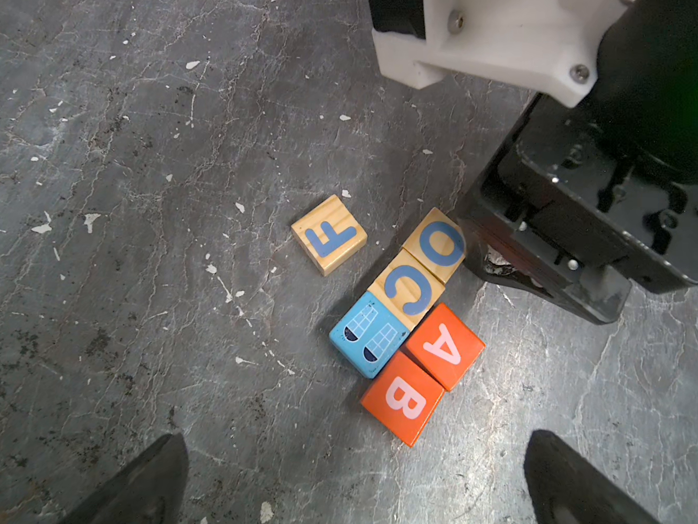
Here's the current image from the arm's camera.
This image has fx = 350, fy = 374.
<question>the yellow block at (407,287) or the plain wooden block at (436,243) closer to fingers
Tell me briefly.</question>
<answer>the yellow block</answer>
